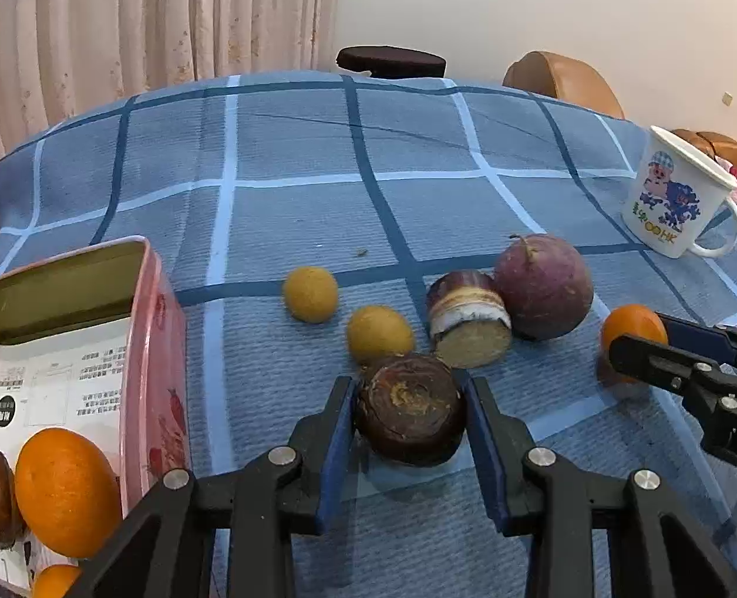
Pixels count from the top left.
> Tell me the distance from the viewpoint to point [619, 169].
The depth is 31.3 cm.
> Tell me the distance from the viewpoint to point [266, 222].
The depth is 21.3 cm.
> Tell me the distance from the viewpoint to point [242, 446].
The depth is 12.3 cm.
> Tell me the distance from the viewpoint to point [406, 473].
The depth is 12.1 cm.
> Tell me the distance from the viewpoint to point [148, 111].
The depth is 24.2 cm.
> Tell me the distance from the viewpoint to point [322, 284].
The depth is 15.9 cm.
